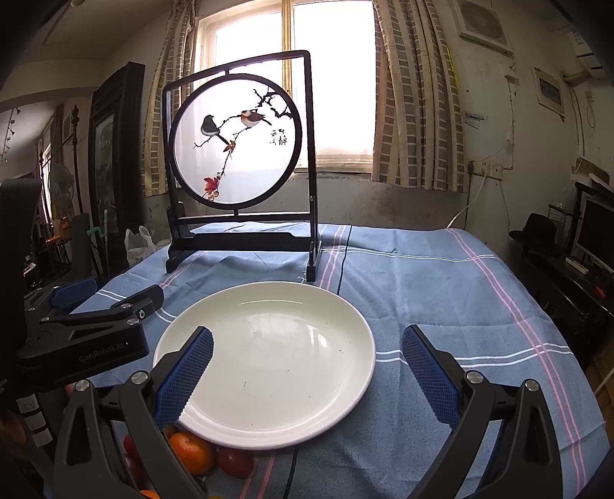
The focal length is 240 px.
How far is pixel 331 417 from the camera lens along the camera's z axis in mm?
167

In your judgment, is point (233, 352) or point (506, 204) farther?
point (506, 204)

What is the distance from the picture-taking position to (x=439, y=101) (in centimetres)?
69.2

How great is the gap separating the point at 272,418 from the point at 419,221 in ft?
3.633

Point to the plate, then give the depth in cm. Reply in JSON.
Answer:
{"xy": [276, 361], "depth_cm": 25.8}

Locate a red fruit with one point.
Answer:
[236,462]

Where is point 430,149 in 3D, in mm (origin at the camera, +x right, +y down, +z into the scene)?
(495, -456, 791)

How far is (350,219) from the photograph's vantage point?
1153 millimetres

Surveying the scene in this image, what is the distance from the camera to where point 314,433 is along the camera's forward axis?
0.149 metres

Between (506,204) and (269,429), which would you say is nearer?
(269,429)

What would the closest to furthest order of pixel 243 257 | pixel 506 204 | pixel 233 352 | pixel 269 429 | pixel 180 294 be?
pixel 269 429 < pixel 233 352 < pixel 180 294 < pixel 243 257 < pixel 506 204

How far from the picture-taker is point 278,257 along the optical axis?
0.535 metres

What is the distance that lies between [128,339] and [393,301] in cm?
35.9

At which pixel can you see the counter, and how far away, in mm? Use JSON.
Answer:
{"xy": [441, 276], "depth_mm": 417}

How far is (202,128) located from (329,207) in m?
0.811

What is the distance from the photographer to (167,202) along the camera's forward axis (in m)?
1.332

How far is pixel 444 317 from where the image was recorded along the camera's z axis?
0.312 metres

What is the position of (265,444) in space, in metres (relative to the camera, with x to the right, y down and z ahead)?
(-0.033, 0.142, 0.141)

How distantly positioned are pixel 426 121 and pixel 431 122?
21 millimetres

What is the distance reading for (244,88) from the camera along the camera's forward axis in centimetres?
37.3
